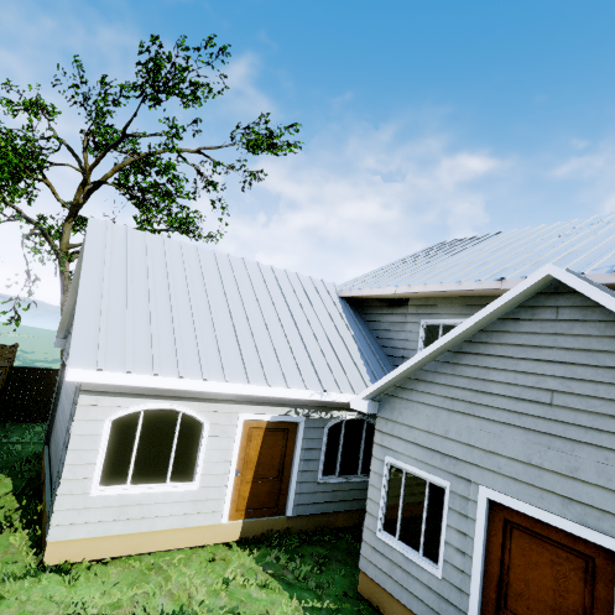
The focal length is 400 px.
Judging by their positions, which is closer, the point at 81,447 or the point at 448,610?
the point at 448,610

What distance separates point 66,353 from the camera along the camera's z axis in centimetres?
1070

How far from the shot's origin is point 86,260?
825 cm

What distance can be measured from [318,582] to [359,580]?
0.77m

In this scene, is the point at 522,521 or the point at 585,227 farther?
the point at 585,227

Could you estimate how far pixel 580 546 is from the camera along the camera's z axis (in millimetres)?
4977

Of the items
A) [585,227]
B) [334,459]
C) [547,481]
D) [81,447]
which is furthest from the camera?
[585,227]

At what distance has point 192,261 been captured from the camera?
33.9 ft

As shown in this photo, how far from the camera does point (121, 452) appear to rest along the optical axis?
23.6ft

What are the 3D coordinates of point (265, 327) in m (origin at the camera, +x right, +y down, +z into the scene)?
(-1.09, 0.49, 9.86)

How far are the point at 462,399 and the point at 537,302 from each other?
184cm

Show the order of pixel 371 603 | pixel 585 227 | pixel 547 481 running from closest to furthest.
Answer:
pixel 547 481 → pixel 371 603 → pixel 585 227

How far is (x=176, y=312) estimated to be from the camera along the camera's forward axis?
846cm

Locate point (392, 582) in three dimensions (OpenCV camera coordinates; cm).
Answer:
(140, 460, 689)

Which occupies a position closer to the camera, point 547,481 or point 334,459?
point 547,481

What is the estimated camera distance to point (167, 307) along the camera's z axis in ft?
27.9

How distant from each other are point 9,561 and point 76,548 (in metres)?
1.06

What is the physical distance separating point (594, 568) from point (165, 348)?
7.03 metres

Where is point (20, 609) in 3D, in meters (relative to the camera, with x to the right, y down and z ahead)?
(-4.12, 4.31, 5.56)

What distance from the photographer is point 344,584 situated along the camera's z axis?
7720 millimetres

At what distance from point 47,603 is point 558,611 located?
691cm

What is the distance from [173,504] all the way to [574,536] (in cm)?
647

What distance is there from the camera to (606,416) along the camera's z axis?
4967 millimetres
